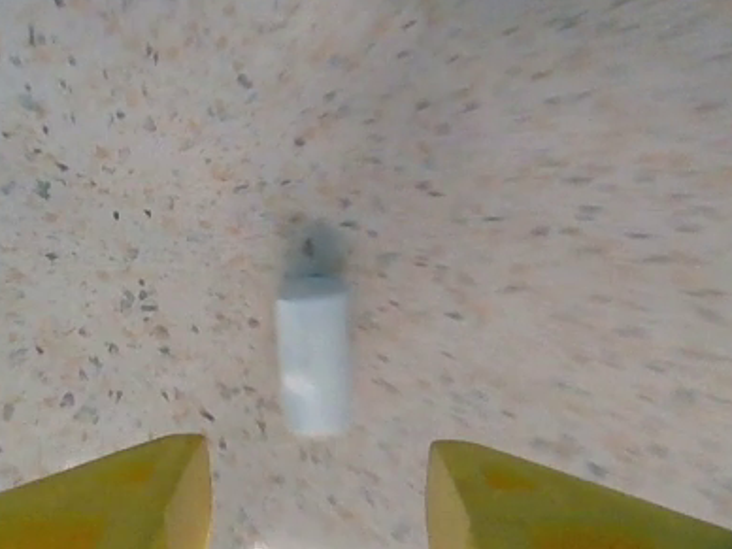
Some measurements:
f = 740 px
- the pen cap at <312, 351> axial distance ahead of gripper: 63 mm
